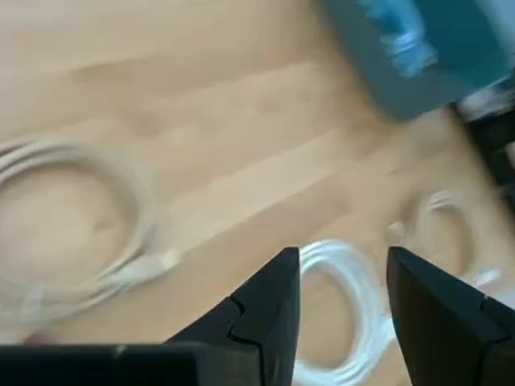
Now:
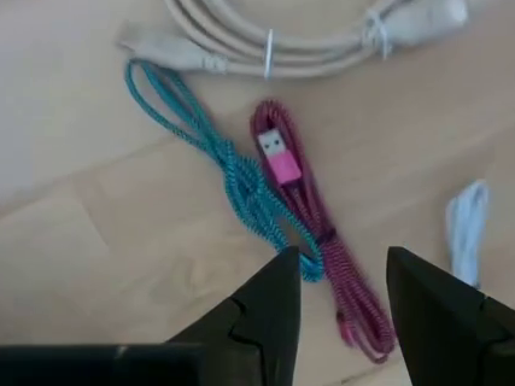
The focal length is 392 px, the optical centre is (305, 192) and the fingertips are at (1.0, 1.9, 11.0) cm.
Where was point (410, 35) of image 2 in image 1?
[143, 276]
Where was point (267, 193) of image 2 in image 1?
out of view
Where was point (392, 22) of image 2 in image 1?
[130, 269]
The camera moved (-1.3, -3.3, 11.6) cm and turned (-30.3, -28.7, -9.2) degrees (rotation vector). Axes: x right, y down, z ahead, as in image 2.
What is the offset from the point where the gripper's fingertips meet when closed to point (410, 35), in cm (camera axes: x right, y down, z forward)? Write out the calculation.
Same point in image 1: (143, 276)
Lens distortion: small
Corrected for the turn = (143, 276) rotated by (30.3, 28.7, 9.2) degrees = (356, 50)
Shift in x = 356 - 410 = -54 px
Pixels from centre = 356 - 305 = 51 px
Depth = (focal length * move right - pixels from centre * move ahead) / shift = (392 * (-1.3) - 51 * 11.6) / (-54) = (-509.6 - 591.6) / (-54) = -1101.2 / (-54) = 20.4 cm
Right of the camera = (x - centre x) * depth / focal length = (410 - 305) * 20.4 / 392 = 5.5 cm
Down from the camera = (y - centre y) * depth / focal length = (35 - 192) * 20.4 / 392 = -8.2 cm
From the fingertips = (right, down, depth) - fingertips = (5.5, -8.2, 20.4) - (1.0, 1.9, 11.0) = (4.5, -10.1, 9.4) cm
If I closed now, would that point be between the fingertips? no
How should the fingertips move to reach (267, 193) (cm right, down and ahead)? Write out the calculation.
Same point in image 1: out of view, so can't triangulate
Estimated depth ≈ 20.9 cm
Right of the camera = (x - centre x) * depth / focal length = (267 - 305) * 20.9 / 392 = -2.0 cm
Down from the camera = (y - centre y) * depth / focal length = (193 - 192) * 20.9 / 392 = 0.1 cm
From the fingertips = (right, down, depth) - fingertips = (-2.0, 0.1, 20.9) - (1.0, 1.9, 11.0) = (-3.0, -1.8, 9.9) cm
If I closed now, would that point be between the fingertips? no
